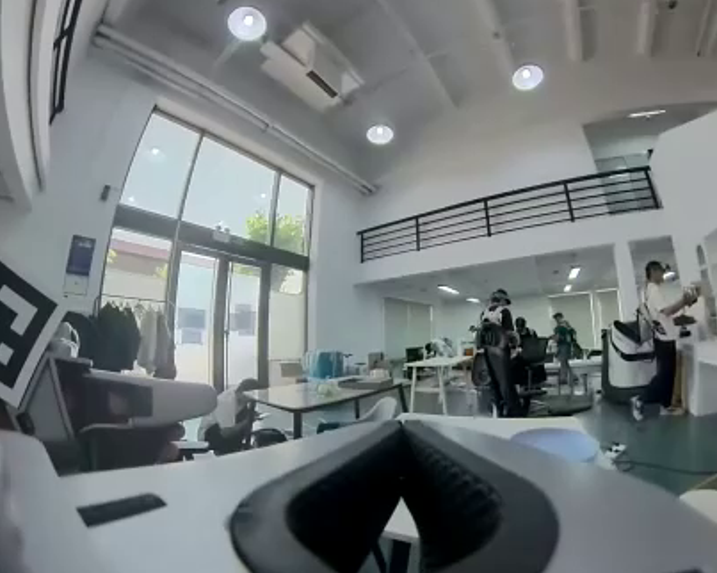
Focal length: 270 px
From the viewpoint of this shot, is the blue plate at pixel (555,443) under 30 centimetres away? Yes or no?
No.

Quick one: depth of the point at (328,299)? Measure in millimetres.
5562 millimetres.

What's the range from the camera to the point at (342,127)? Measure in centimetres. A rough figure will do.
581 centimetres.

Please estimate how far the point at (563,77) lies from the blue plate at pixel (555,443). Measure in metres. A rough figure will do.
6.49 metres.

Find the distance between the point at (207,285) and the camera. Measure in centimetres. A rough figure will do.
401 centimetres.

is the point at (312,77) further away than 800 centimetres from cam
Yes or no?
No.

